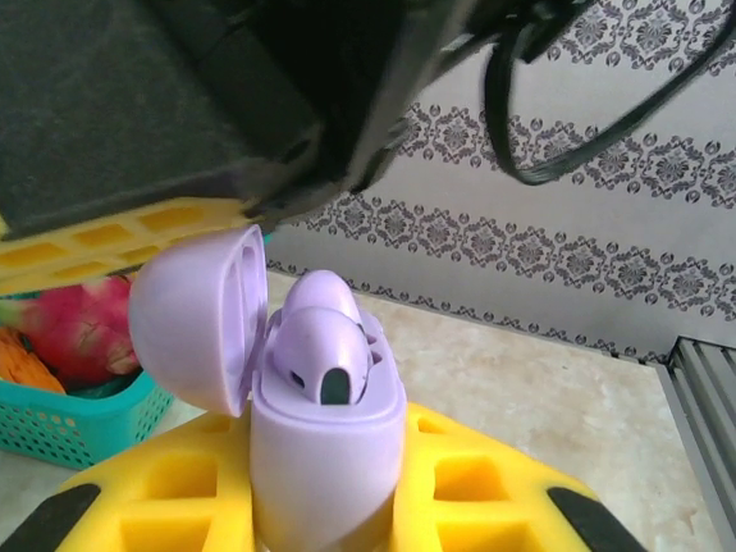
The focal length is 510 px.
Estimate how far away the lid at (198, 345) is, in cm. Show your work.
Actual size ≈ 2.5 cm
Edges: (198, 237), (198, 406)
Apparent size = 406 − 237 = 169 px
Depth = focal length × actual size / apparent size = 510 × 2.5 / 169 = 7.5 cm
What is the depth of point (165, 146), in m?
0.067
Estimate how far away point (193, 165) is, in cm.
6.7
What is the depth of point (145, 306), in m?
0.071
